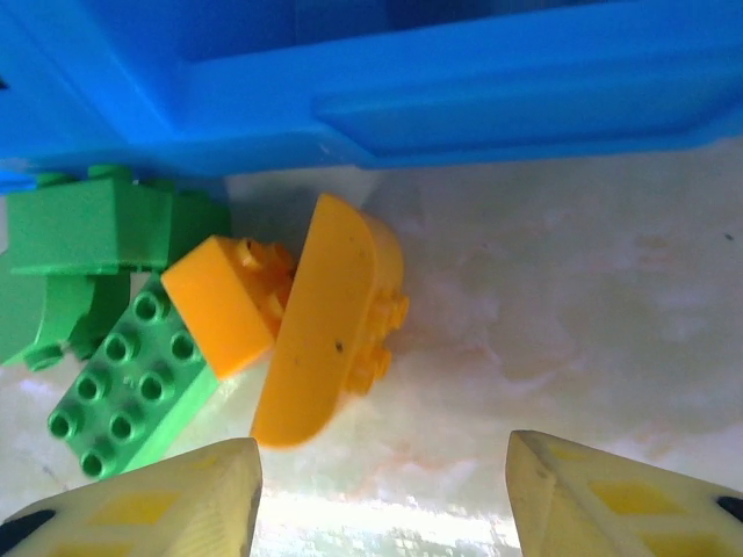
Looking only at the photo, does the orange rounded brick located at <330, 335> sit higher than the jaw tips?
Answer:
yes
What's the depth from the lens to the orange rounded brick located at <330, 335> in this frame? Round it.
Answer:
10 cm
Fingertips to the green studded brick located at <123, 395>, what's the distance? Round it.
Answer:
9 cm
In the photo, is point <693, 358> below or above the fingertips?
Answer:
above
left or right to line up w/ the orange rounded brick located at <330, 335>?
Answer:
left
